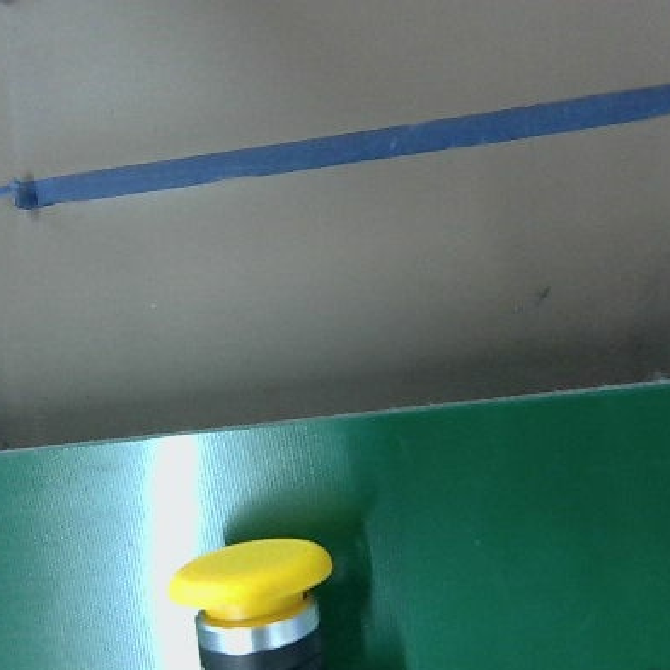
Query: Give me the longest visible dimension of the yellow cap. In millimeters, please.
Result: I'd guess 38 millimetres.
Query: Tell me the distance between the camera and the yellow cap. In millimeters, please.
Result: Its depth is about 181 millimetres.
